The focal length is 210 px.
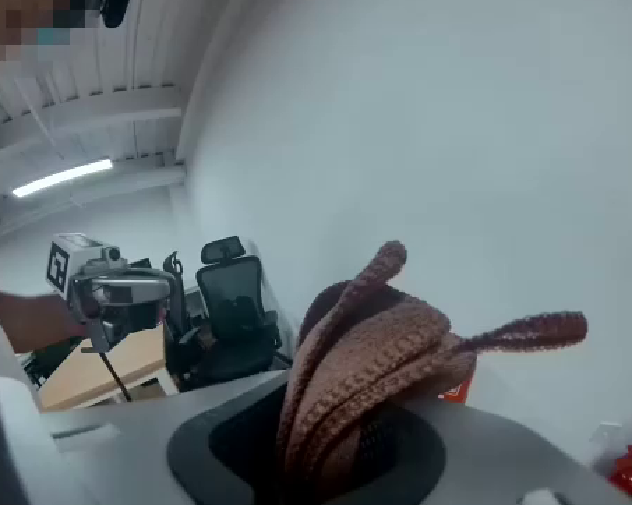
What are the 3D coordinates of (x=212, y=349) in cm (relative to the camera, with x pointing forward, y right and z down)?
(116.5, -65.8, 60.2)

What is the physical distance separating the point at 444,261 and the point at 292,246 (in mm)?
709

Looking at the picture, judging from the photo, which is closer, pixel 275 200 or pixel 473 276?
pixel 473 276

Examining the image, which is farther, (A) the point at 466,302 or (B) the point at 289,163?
(B) the point at 289,163

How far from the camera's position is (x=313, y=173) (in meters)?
0.852

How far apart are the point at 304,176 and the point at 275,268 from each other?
582 millimetres

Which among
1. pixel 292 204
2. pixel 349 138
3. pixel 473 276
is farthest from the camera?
pixel 292 204

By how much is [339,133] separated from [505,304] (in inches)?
29.52

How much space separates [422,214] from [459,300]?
27.6cm

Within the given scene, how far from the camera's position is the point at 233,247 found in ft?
4.550

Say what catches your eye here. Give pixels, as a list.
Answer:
- cloth (371, 357)

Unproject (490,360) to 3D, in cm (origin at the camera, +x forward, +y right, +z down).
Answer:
(46.5, 52.0, 30.5)

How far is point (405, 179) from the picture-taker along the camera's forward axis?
1.933 feet

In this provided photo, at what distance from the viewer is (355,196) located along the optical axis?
73.5 cm

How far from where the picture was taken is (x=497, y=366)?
44.8 cm

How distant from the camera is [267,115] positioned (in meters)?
0.963

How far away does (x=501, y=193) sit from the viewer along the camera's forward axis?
40.5 cm

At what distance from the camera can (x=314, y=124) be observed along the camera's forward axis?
0.779m
